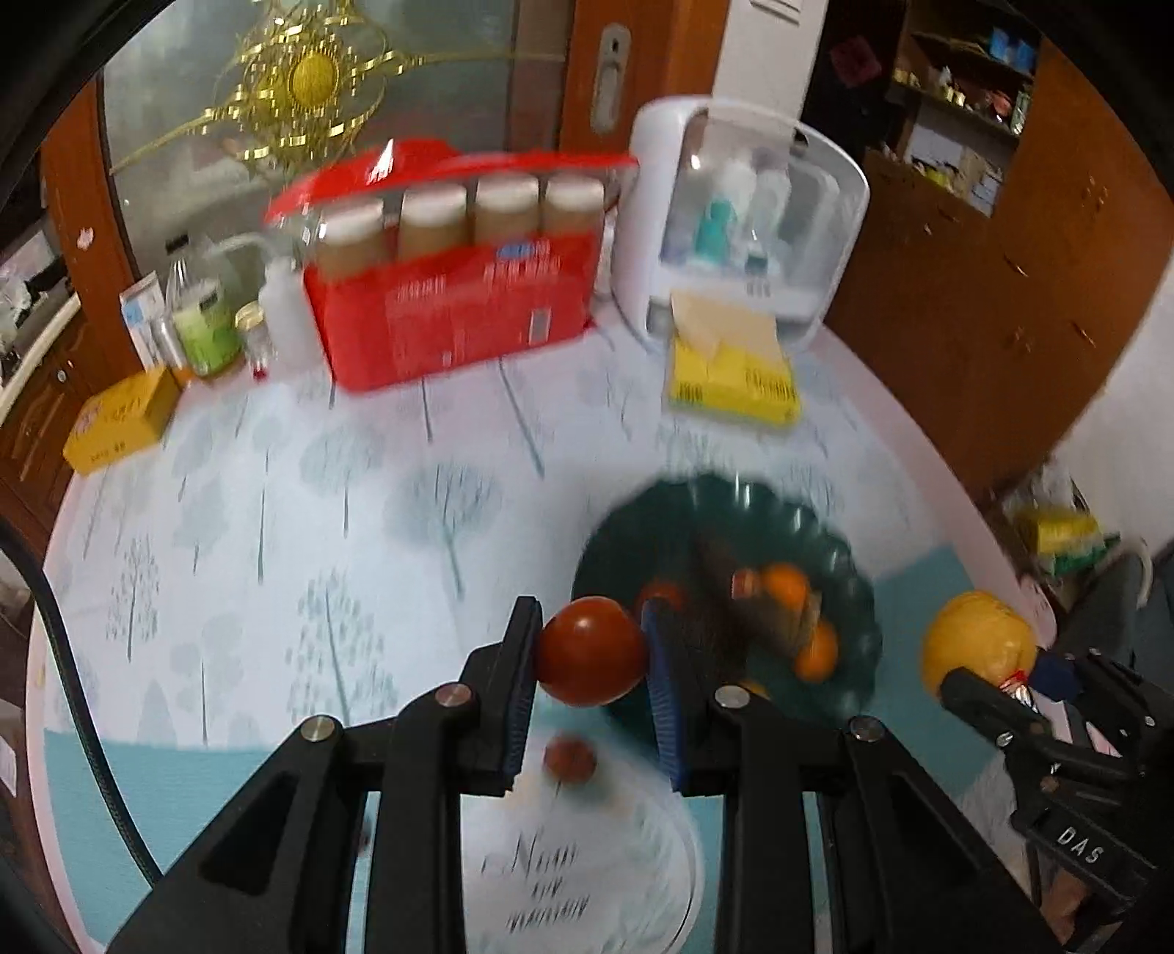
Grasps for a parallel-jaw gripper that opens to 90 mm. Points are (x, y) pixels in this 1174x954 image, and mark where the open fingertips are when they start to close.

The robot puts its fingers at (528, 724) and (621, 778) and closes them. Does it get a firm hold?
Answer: Yes

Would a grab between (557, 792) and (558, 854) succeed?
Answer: No

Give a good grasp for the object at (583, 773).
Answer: [[548, 725], [590, 795]]

